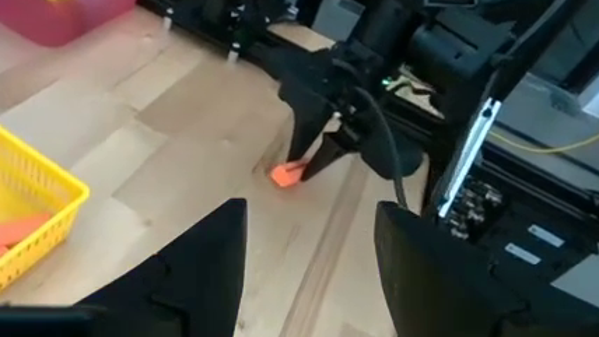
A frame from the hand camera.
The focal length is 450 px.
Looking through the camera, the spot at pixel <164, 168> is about forty-five centimetres away.
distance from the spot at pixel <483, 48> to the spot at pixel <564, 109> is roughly three hundred thirty-three centimetres
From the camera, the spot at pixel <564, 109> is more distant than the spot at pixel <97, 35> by two hundred sixty-seven centimetres.
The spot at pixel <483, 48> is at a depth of thirty-six centimetres.
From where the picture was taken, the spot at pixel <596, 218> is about sixty-three centimetres away.
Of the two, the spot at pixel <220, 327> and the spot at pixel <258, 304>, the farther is the spot at pixel <258, 304>.
